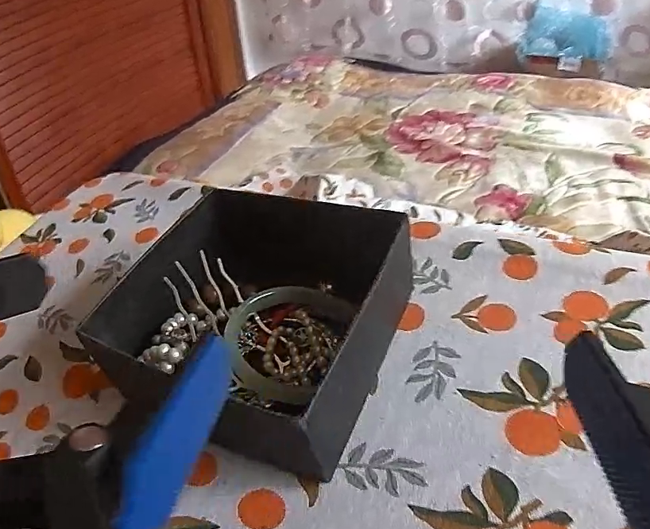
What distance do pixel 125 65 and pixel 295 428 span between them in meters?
1.124

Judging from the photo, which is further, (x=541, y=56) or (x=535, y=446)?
(x=541, y=56)

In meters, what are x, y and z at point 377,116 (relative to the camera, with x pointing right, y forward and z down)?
(0.128, 1.180, -0.368)

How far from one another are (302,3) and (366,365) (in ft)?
7.046

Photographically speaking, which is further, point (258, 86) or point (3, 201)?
point (258, 86)

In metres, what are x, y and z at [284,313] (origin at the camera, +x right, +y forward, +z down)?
(-0.021, 0.251, 0.025)

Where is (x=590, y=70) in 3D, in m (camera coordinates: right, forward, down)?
(0.953, 1.489, -0.696)

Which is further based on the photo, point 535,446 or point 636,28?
point 636,28

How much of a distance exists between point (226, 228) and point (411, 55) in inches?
75.84

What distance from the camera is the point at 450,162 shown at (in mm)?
939

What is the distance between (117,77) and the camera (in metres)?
1.027

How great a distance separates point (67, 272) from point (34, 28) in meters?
0.744

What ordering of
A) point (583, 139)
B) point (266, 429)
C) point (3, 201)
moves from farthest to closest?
point (583, 139)
point (3, 201)
point (266, 429)

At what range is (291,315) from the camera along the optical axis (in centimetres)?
25.2

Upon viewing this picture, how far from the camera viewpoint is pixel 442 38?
6.072ft

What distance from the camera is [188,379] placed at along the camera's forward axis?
0.096 meters

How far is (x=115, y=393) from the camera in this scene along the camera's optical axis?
0.254m

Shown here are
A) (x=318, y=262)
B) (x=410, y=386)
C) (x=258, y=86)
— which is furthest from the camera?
(x=258, y=86)

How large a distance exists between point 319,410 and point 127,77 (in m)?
1.118

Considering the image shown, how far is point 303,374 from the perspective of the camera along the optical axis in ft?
0.728

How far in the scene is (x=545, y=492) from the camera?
0.174 m

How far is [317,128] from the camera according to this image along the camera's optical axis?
1155mm

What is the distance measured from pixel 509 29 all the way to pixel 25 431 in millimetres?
2032
